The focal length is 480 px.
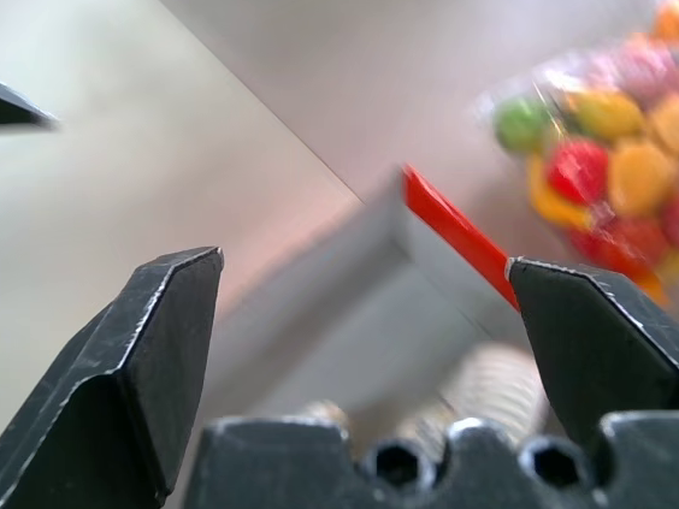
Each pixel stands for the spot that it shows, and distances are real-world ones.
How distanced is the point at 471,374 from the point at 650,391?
0.139 m

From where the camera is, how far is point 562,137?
9.29 inches

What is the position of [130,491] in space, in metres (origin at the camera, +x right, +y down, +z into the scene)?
(-0.028, 0.032, 0.063)

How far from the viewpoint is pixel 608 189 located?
221 millimetres

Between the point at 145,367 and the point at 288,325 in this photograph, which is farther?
the point at 288,325

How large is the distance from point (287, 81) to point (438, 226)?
154mm

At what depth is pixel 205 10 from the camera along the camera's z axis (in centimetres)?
33.0

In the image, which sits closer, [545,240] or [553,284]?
[553,284]

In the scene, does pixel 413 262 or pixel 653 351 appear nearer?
pixel 653 351

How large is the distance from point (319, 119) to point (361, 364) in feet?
0.499

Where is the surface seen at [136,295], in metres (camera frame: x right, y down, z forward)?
(-0.030, 0.006, 0.069)

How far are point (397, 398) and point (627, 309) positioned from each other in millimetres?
168

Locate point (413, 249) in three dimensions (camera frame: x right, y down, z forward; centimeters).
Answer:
(3.9, -0.3, 24.9)

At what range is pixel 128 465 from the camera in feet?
0.205

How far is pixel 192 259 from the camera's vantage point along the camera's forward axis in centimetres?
8.7

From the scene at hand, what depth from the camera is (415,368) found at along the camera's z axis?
0.230 meters

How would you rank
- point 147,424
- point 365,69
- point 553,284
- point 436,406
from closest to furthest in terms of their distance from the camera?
point 147,424 < point 553,284 < point 436,406 < point 365,69

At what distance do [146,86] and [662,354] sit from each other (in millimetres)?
304

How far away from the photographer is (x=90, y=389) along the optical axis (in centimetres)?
5.6

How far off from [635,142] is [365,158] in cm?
13.7

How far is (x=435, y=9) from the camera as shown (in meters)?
0.324

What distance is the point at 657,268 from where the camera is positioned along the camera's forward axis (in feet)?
0.706

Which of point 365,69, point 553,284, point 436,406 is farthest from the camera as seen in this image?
point 365,69
